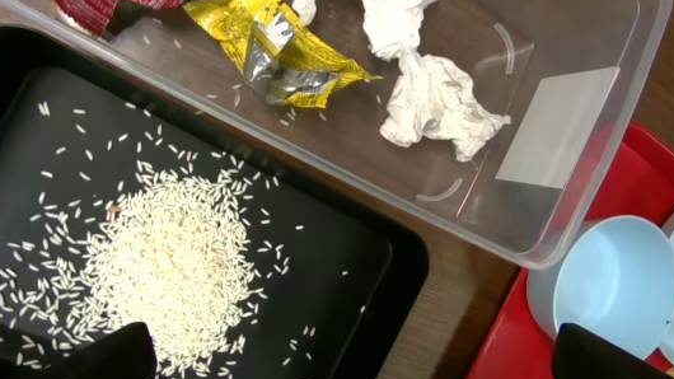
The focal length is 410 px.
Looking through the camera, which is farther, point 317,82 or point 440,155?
point 440,155

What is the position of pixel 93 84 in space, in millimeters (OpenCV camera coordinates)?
(-140, -60, 245)

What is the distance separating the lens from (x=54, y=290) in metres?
0.246

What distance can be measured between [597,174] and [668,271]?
0.172m

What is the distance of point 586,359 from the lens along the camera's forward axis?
7.9cm

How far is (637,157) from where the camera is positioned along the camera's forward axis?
1.130 ft

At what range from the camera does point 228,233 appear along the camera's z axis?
10.52 inches

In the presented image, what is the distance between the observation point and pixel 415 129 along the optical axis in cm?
26.9

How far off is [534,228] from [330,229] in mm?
130

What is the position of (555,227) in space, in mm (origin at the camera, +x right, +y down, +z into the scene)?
(121, 21, 222)

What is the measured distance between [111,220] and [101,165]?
1.29 inches

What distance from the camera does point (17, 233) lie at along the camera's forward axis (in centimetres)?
24.1

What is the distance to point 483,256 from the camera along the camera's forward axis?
318 mm

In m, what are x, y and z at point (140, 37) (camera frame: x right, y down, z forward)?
(-0.116, -0.090, 0.250)

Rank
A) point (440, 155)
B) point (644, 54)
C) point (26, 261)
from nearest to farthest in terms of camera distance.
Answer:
point (644, 54) < point (26, 261) < point (440, 155)

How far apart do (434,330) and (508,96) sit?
18.8 cm

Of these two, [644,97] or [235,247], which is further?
[644,97]

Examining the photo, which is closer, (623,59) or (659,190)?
(623,59)

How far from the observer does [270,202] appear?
273mm

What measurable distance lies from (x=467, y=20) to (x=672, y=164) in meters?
0.224

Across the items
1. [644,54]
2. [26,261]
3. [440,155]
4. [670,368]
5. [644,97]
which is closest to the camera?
[644,54]

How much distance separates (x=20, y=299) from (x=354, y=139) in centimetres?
22.1

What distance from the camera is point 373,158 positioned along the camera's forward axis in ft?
0.944
